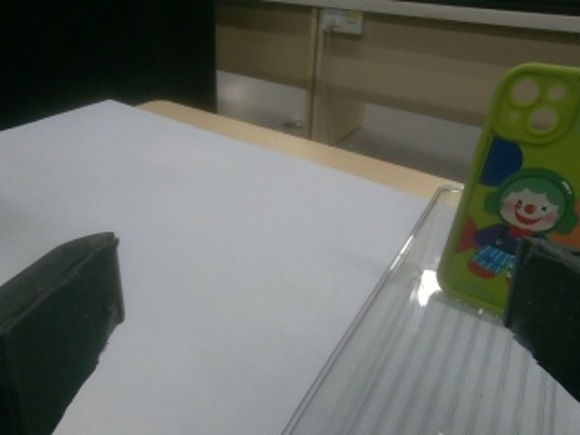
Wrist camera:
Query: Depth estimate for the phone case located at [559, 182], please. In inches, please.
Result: 9.0
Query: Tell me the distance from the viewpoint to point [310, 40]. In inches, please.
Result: 67.7
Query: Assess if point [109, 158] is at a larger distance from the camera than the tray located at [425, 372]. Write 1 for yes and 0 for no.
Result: 1
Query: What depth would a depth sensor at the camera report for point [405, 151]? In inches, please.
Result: 82.8
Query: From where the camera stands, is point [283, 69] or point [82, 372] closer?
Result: point [82, 372]
